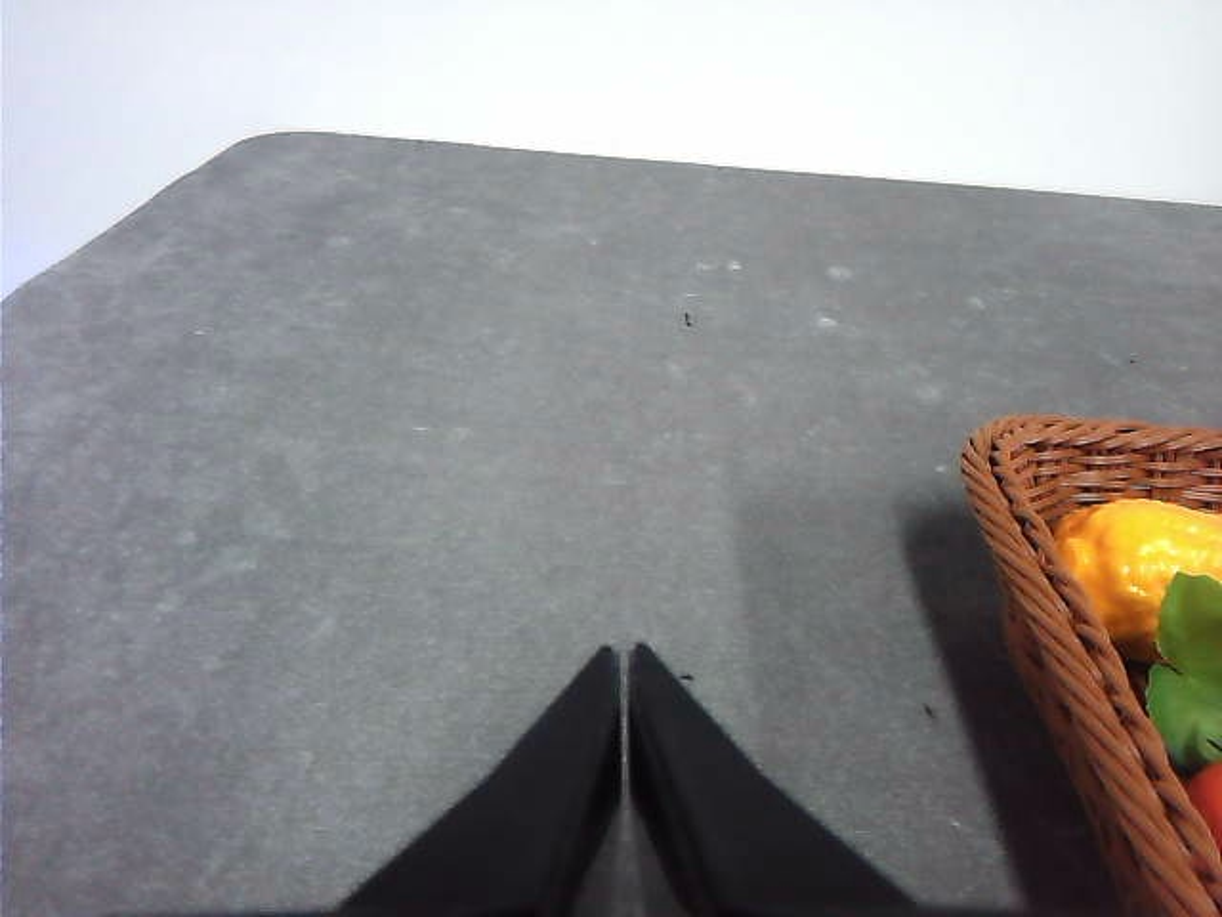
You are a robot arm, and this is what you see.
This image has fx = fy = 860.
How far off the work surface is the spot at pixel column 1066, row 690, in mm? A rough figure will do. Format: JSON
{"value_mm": 61}
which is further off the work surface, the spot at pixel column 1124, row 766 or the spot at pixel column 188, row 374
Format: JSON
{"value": "spot at pixel column 1124, row 766"}
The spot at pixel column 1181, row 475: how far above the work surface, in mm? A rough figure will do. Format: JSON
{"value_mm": 54}
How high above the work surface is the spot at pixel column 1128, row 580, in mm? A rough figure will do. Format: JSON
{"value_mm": 55}
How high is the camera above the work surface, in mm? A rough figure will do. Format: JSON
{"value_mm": 214}
